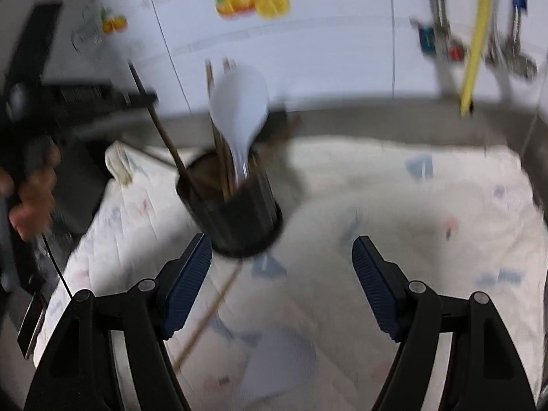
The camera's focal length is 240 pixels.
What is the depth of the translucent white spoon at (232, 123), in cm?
28.3
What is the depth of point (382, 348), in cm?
17.9
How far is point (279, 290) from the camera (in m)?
0.255
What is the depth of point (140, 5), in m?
0.258
